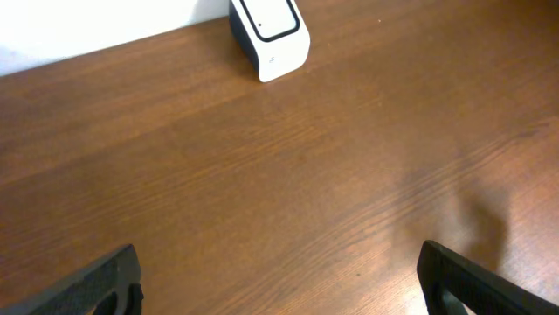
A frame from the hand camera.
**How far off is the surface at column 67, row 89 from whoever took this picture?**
0.386 m

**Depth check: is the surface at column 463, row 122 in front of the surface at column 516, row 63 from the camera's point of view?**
yes

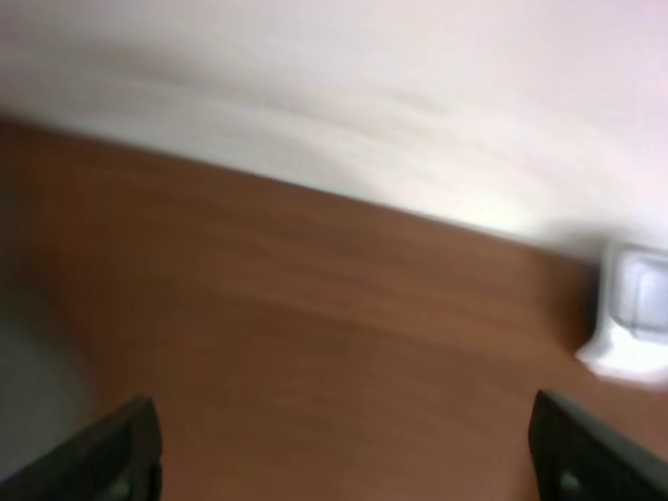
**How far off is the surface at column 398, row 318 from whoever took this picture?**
0.505 m

